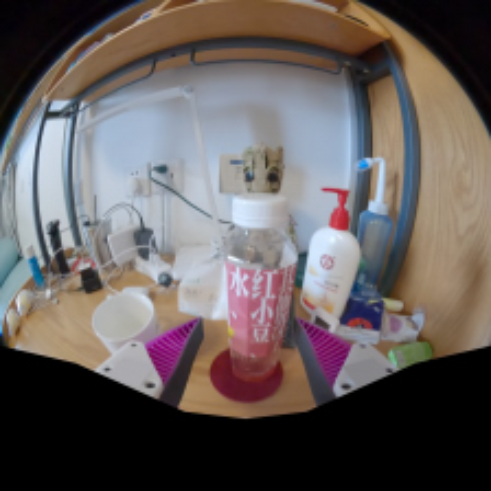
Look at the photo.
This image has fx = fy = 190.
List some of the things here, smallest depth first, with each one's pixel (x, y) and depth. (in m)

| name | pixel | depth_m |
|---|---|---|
| clear plastic bottle | [261, 259] | 0.112 |
| dark red round coaster | [224, 382] | 0.177 |
| white cup | [126, 316] | 0.188 |
| white pump bottle | [334, 253] | 0.221 |
| beige toy figure | [261, 165] | 0.260 |
| blue squeeze bottle | [375, 226] | 0.263 |
| clear plastic bottle | [373, 231] | 0.269 |
| black plug | [90, 281] | 0.297 |
| white power adapter | [121, 244] | 0.360 |
| black plug | [141, 235] | 0.360 |
| white power adapter | [132, 183] | 0.407 |

